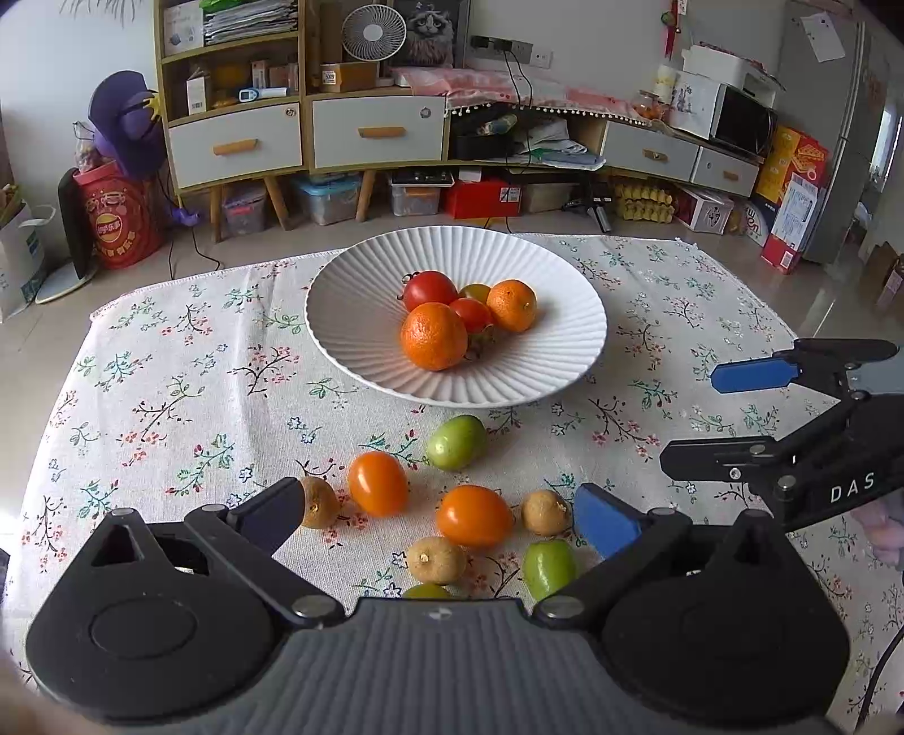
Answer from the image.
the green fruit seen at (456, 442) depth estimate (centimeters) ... 22.2
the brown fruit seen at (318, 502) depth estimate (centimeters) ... 19.4
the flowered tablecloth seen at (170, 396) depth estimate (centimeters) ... 25.5
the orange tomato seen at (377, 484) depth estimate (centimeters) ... 20.0
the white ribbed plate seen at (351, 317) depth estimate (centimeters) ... 28.4
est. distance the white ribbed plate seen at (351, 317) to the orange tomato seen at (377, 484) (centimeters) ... 13.0
